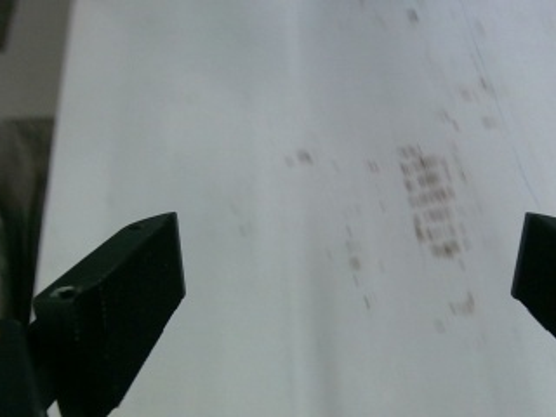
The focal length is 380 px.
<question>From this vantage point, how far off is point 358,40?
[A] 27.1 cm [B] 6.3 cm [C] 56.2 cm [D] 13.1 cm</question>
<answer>[A] 27.1 cm</answer>
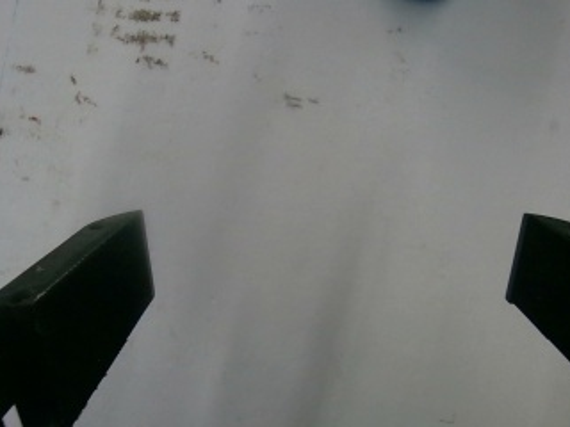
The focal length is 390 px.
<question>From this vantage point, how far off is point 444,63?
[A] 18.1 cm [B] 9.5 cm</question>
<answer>[A] 18.1 cm</answer>
